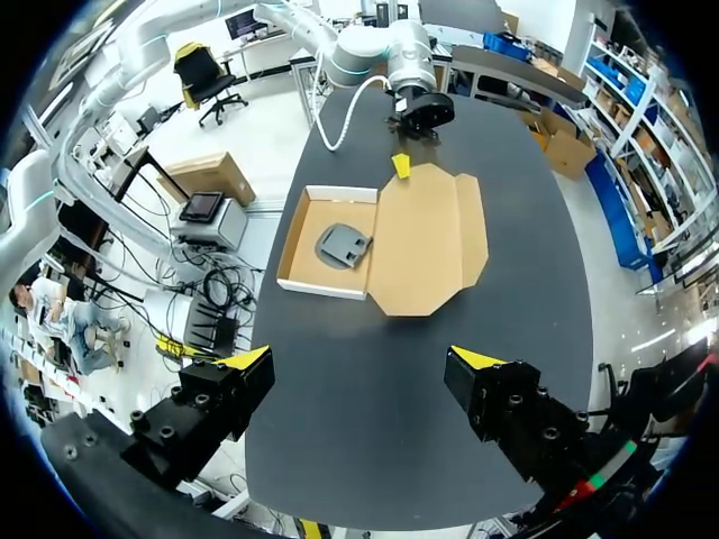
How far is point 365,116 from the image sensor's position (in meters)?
0.576

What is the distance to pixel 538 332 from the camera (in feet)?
1.104

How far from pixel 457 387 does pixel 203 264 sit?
1360 millimetres

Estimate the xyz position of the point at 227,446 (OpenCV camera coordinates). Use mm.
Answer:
(-740, 974, 872)

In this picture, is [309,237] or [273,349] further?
[309,237]

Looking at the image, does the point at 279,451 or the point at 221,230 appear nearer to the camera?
the point at 279,451

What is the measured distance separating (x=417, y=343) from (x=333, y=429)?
7.67 inches

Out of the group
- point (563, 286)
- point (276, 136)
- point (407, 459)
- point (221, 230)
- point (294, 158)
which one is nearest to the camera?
point (407, 459)

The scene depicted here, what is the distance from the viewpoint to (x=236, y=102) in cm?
202.6

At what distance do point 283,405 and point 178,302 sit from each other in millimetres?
923

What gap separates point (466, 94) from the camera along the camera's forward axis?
1652mm

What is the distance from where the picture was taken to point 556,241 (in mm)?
399

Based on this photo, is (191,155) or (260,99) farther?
(260,99)

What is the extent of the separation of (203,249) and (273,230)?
42.9 cm

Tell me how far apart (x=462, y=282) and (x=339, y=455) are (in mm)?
324

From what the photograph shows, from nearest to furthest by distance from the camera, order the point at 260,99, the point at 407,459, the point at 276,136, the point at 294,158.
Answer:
1. the point at 407,459
2. the point at 294,158
3. the point at 276,136
4. the point at 260,99

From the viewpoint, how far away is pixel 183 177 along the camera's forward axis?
3.587ft

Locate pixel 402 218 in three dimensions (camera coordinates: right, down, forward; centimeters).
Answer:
(6.5, -8.2, 36.9)

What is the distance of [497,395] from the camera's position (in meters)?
0.061

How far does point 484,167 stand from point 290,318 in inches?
21.36

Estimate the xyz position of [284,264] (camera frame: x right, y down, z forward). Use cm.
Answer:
(-13.2, -0.9, 39.1)

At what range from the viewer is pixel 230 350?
3.252ft

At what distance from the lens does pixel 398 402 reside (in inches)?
12.63
